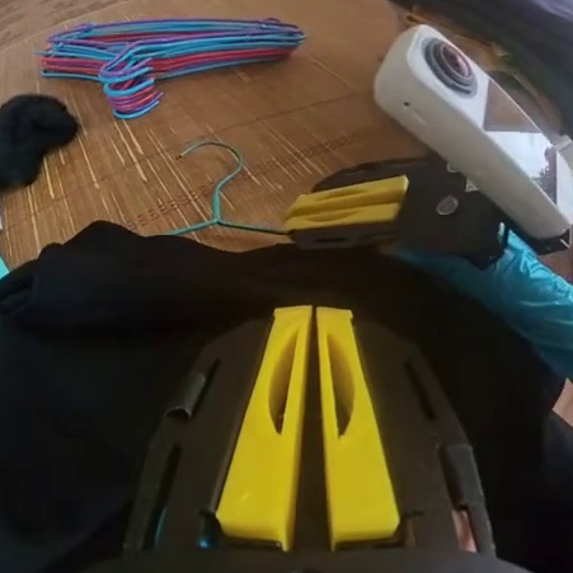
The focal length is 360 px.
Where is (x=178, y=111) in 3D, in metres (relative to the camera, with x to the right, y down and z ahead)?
(-0.191, -0.303, 0.572)

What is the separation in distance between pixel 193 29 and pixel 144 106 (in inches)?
9.25

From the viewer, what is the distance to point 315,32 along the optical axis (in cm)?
78.0

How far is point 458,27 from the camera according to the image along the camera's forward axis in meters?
0.400

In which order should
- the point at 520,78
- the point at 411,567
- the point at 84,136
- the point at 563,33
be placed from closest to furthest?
the point at 411,567 < the point at 563,33 < the point at 520,78 < the point at 84,136

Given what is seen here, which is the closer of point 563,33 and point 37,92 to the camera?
point 563,33

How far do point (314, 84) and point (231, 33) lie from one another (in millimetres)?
188

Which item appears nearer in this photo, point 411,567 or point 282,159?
point 411,567

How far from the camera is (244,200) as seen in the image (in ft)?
1.526

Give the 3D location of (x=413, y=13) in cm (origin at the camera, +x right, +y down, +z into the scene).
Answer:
(19.0, -43.9, 45.4)

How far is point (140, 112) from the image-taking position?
0.558 metres

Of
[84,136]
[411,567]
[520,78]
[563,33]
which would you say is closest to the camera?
[411,567]

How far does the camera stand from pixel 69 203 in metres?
0.458

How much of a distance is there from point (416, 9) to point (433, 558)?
64.7cm

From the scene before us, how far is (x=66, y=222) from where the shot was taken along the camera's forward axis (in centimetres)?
44.0

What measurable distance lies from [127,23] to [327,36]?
0.474m

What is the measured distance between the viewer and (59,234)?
1.412ft

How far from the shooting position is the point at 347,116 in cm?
58.6

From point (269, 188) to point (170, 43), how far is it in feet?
1.194

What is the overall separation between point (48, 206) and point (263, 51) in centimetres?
49.3

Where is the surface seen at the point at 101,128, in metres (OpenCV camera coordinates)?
(-0.322, -0.271, 0.545)

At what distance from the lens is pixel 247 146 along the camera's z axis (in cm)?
52.4

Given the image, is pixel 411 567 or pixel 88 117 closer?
pixel 411 567
